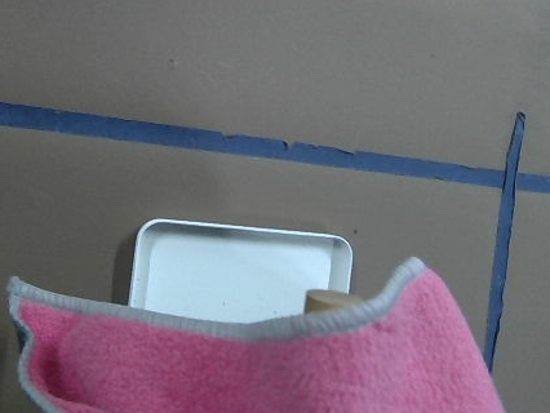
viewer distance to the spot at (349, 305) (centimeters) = 17.6
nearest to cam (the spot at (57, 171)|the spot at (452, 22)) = spot at (57, 171)
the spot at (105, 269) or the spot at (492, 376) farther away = spot at (492, 376)
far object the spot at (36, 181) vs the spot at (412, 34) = spot at (412, 34)
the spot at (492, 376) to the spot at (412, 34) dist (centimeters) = 19.5
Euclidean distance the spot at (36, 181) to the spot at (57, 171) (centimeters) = 1.0
